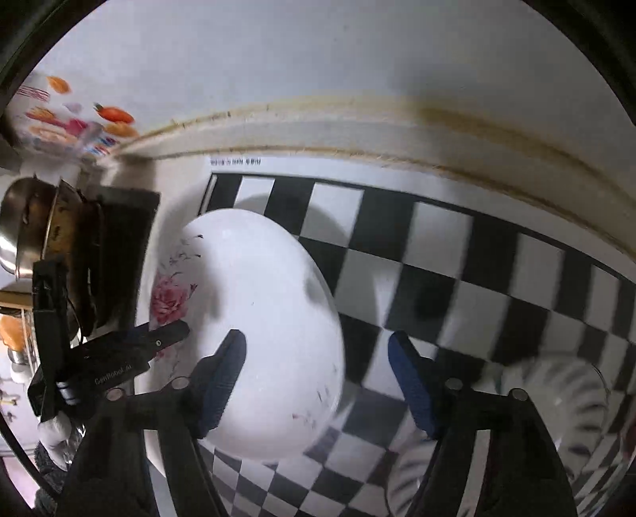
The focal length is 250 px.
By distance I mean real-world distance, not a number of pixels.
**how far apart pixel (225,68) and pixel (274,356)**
24.2 cm

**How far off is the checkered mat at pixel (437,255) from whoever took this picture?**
16.4 cm

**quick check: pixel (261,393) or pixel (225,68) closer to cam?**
pixel (225,68)

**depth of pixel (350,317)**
18.4 cm

